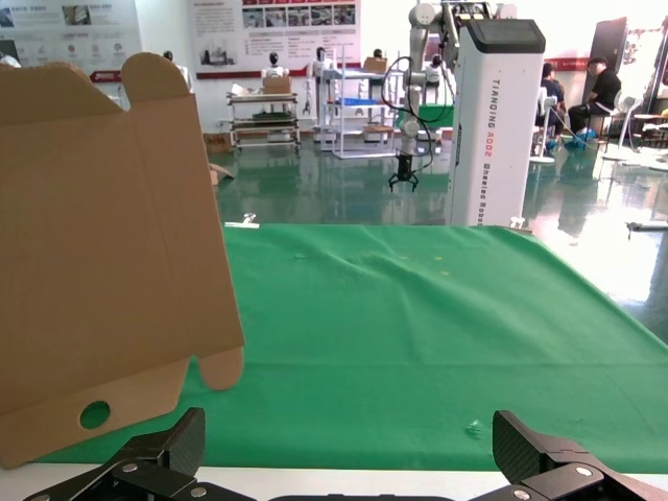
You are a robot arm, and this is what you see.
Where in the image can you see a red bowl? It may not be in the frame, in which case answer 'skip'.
skip
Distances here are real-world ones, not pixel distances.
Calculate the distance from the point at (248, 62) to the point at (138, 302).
370.7 cm
